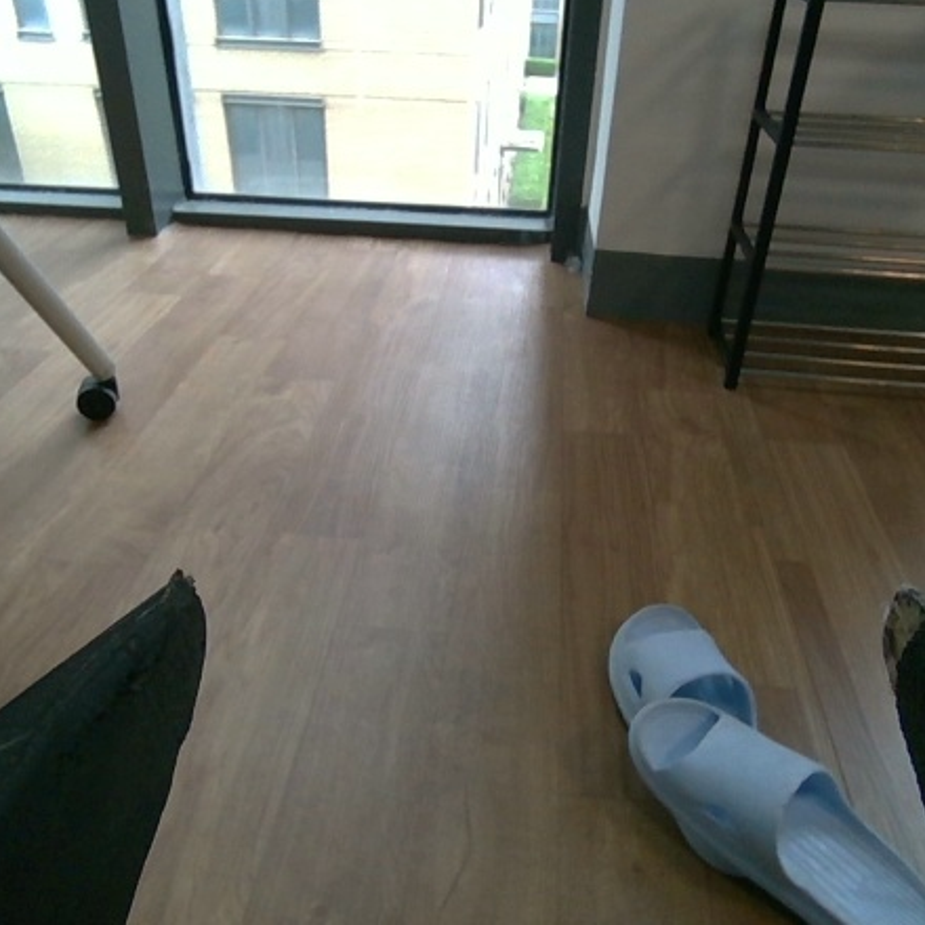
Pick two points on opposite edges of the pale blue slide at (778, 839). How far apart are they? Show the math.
Physical size: about 8.4 cm
Edges: (754, 881), (822, 767)
Size in pixels = sqrt((822 - 754)^2 + (881 - 767)^2) = 133 px
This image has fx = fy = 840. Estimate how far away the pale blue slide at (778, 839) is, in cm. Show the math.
Distance from the camera = focal length * physical size / size in pixels = 840 * 8.4 / 133 = 53.1 cm
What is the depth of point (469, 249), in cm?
165.5
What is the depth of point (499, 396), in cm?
114.7
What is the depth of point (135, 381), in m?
1.165
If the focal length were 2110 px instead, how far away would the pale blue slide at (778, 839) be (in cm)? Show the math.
Distance from the camera = focal length * physical size / size in pixels = 2110 * 8.4 / 133 = 133.3 cm
